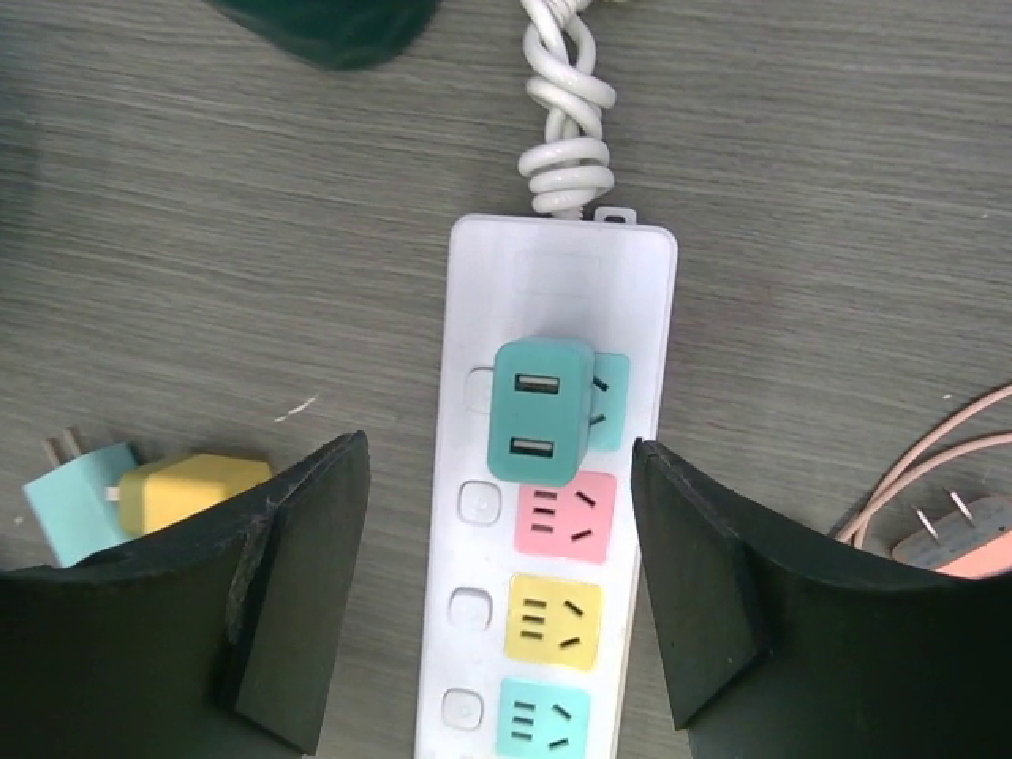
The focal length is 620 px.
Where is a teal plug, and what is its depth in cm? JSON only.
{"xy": [543, 378], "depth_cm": 17.1}
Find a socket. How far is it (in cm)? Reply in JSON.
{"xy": [563, 522], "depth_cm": 22.0}
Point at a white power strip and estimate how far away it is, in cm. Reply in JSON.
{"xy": [532, 581], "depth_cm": 22.5}
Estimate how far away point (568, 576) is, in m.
0.223
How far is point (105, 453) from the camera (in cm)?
26.3
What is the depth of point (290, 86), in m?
0.250
